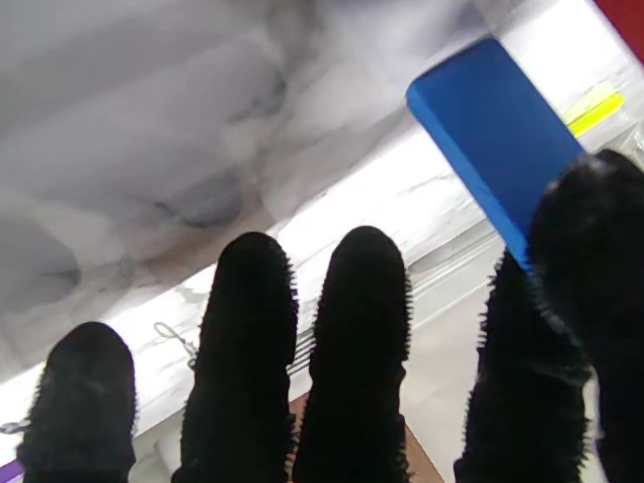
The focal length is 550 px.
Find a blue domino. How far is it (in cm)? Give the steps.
Position in the image: (489, 118)
Endpoints: (462, 180), (557, 114)
Apparent size = sqrt((557 - 462)^2 + (180 - 114)^2) = 116 px
Real size ≈ 2.1 cm
Depth = focal length * real size / apparent size = 550 * 2.1 / 116 = 10.0 cm
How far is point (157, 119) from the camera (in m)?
0.063
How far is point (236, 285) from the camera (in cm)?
11.3
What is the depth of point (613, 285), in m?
0.066
